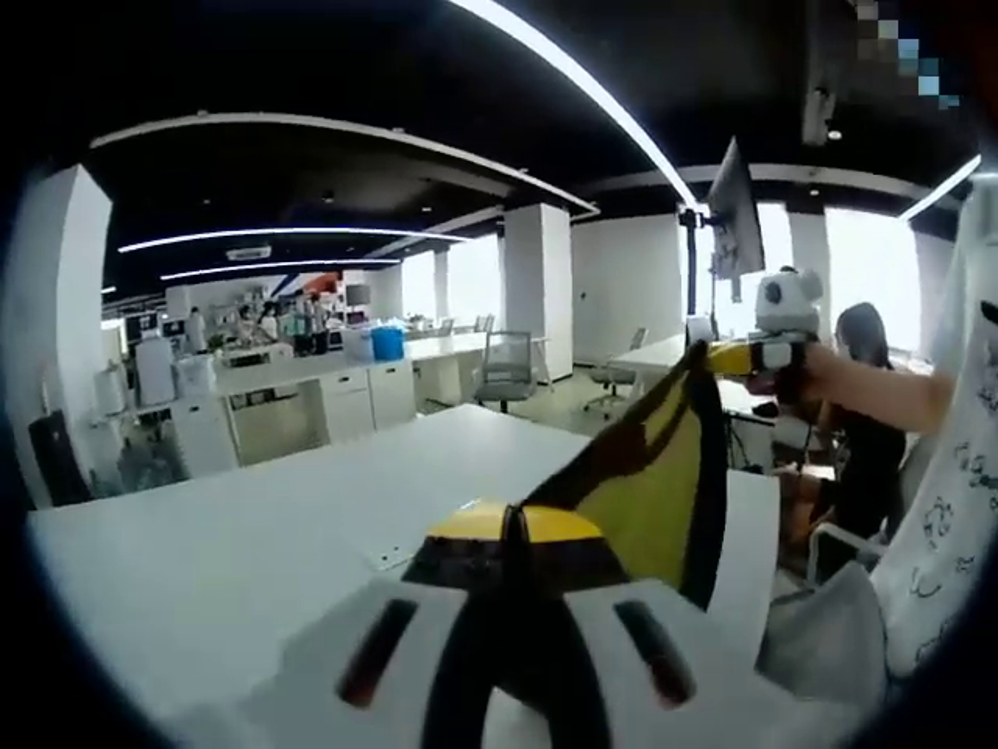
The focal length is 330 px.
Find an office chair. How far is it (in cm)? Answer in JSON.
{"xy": [504, 369], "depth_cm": 318.4}
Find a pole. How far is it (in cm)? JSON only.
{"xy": [691, 281], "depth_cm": 93.2}
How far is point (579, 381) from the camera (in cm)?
494.4
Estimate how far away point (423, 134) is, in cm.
243.9
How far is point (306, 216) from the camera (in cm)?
401.5
